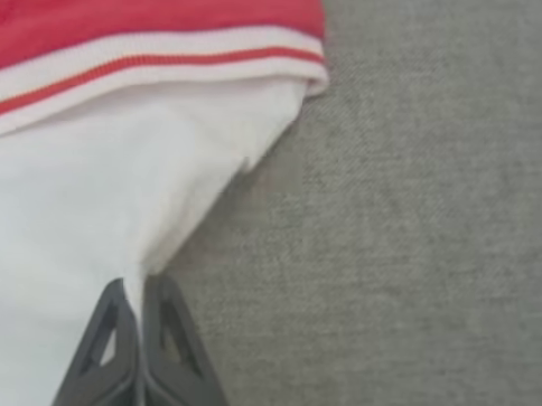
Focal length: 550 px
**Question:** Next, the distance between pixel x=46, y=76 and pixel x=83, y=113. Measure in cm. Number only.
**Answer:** 1.5

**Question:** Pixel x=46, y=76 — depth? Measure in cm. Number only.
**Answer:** 13.5

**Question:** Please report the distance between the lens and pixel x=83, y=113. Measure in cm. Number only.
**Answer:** 13.1

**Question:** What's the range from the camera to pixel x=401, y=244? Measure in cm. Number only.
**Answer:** 11.4

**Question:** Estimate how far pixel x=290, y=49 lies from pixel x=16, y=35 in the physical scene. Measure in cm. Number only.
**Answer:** 7.1

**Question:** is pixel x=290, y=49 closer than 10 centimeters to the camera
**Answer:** No.

